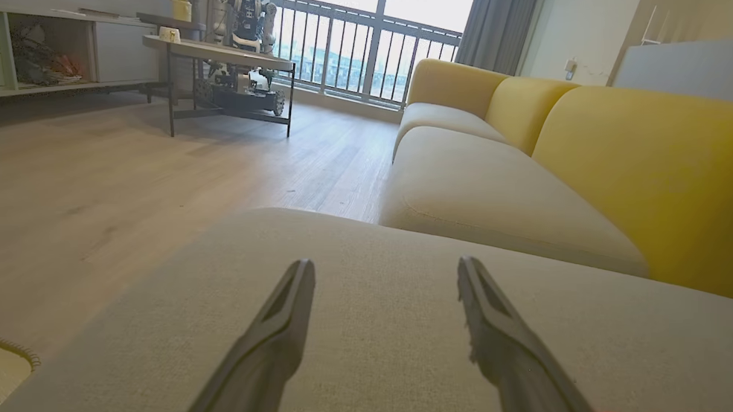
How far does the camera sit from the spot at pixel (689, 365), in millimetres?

about 325 mm

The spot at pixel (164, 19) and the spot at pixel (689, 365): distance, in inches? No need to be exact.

about 117 in

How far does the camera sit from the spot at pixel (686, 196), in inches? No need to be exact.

about 27 in

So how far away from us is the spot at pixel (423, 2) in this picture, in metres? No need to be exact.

about 3.22 m

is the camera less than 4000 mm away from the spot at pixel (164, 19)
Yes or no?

yes

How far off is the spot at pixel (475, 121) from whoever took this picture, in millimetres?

about 2057 mm

